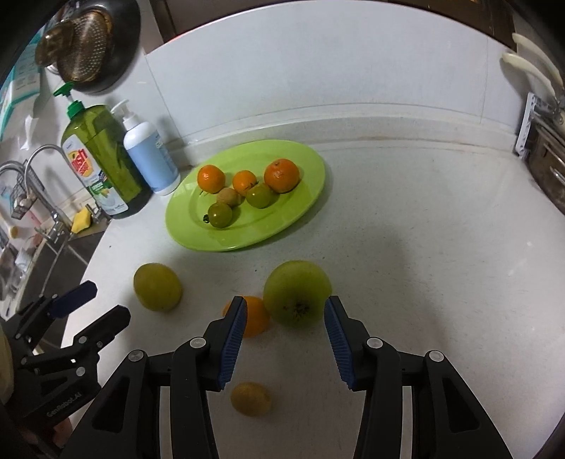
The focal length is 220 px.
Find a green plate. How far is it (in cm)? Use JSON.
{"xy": [304, 198], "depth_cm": 23.1}
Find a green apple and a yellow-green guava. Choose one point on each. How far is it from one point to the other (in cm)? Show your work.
Green apple: at (297, 292), depth ≈ 13.9 cm
Yellow-green guava: at (158, 287), depth ≈ 17.2 cm
Offset in the image plane ≈ 12.4 cm
Depth offset = 17.2 - 13.9 = 3.3 cm
Distance = √(offset in the image plane² + depth offset²) = √(12.4² + 3.3²) = 12.8 cm
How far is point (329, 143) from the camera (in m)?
0.331
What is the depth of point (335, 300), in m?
0.110
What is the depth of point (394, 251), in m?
0.189
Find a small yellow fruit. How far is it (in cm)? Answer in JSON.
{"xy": [251, 398], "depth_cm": 11.6}
